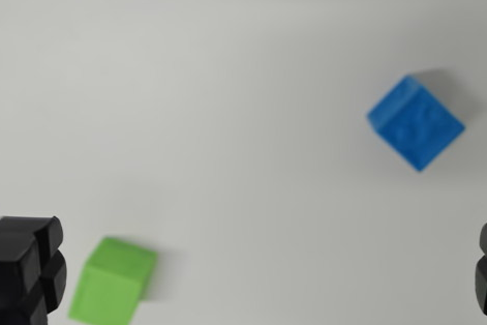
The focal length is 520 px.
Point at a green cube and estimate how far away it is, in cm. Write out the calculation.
Pixel: (112, 285)
Edges: (81, 273), (143, 296)
Span in pixels = √((143 − 81)² + (296 − 273)²) = 66 px
Actual span ≈ 5.5 cm
Distance from the camera = focal length × actual span ÷ span in pixels = 520 × 5.5 ÷ 66 = 43.3 cm
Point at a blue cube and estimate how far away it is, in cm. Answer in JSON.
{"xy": [416, 122], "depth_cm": 40.7}
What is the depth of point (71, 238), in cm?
49.5
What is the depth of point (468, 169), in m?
0.475
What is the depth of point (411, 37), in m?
0.456
